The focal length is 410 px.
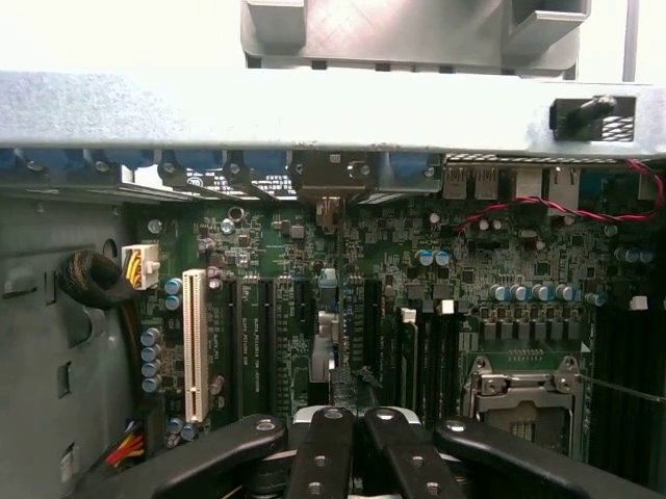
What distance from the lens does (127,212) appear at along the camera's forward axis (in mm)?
232

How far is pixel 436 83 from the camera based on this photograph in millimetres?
87

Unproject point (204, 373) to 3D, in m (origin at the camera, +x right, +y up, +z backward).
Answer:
(-0.073, -0.069, -0.235)

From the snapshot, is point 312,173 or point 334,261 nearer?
point 312,173

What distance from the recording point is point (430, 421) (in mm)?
246

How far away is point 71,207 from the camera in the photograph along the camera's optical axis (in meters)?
0.18

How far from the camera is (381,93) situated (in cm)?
8.7

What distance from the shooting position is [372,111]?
0.288 feet

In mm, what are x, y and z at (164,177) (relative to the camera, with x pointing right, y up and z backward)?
(-53, 24, -128)

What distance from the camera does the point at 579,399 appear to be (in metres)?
0.25

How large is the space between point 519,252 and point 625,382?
0.11m

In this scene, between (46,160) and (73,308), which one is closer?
(46,160)

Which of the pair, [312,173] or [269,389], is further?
[269,389]

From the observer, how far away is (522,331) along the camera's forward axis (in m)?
0.24

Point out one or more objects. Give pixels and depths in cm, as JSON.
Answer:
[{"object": "motherboard", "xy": [415, 271], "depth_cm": 24.2}]

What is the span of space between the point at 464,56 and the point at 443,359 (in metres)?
0.19

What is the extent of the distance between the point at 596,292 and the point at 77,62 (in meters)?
0.34

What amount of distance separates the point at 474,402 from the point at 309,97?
220 millimetres
